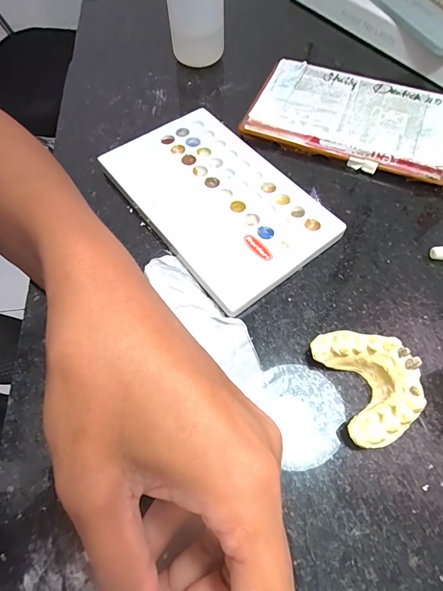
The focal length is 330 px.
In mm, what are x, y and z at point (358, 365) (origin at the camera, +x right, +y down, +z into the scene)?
(70, 36, 171)

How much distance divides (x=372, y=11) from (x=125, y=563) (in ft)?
1.408

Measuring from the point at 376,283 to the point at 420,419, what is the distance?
7.8 cm

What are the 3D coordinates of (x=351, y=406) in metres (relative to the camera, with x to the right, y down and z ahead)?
(0.066, 0.056, 0.170)

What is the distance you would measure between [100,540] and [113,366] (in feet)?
0.179

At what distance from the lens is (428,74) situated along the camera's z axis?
283mm

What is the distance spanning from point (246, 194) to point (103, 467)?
0.175 m

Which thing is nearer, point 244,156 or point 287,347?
point 287,347

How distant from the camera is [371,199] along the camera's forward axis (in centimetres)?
23.1

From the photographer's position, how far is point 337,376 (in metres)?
0.177

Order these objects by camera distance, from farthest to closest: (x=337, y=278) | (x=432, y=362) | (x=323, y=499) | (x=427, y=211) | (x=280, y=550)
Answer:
(x=427, y=211) > (x=337, y=278) > (x=432, y=362) > (x=323, y=499) > (x=280, y=550)

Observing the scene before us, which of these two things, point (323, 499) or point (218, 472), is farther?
point (323, 499)

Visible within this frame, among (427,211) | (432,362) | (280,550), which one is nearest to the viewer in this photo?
(280,550)

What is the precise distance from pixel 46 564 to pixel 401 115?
34.3 cm

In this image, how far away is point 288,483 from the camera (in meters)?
0.154

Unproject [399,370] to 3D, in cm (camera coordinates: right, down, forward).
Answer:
(8.4, 3.5, 15.7)

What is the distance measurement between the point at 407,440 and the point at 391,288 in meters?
0.085

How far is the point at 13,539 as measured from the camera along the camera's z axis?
0.146 meters

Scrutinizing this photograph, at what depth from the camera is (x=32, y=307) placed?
197 millimetres

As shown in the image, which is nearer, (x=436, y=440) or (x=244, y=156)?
(x=436, y=440)

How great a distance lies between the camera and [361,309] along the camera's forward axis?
0.637ft

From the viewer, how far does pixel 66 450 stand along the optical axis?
0.104 m

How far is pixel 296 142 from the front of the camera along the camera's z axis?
0.249 metres
